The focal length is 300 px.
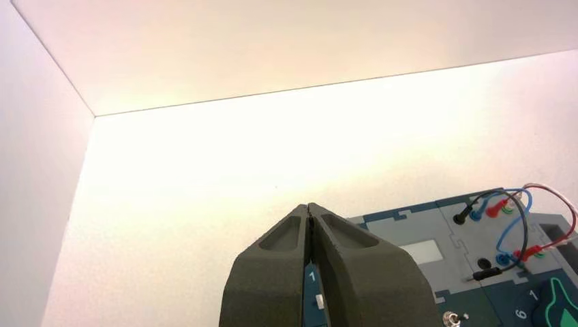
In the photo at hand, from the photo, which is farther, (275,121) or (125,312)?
(275,121)

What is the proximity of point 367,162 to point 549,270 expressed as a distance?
276 mm

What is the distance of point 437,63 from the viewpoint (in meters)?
0.658

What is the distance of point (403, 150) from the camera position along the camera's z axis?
1.757ft

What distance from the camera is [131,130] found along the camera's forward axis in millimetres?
579

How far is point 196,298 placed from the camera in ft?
1.304

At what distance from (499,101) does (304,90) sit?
40.6cm

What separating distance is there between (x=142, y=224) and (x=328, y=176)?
31.0 centimetres

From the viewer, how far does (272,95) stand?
2.072ft

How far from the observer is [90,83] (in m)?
0.539

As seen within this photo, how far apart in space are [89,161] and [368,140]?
515 millimetres

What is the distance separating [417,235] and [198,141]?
0.404m

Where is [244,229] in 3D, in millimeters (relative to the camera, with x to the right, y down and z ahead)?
(-67, 98, 452)

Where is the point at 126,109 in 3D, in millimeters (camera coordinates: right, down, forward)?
(-332, -116, 602)

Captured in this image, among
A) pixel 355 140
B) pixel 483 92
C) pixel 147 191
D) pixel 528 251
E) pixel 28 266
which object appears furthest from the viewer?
pixel 483 92

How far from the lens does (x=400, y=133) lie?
0.559 meters

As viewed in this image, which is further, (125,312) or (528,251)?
(125,312)

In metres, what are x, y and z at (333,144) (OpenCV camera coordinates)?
(0.084, -0.040, 0.547)

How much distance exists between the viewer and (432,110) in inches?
23.47

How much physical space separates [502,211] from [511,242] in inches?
1.60

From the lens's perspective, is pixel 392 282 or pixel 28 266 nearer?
pixel 392 282

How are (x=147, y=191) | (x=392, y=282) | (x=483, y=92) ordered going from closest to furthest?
(x=392, y=282) < (x=147, y=191) < (x=483, y=92)

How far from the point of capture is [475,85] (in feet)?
2.096
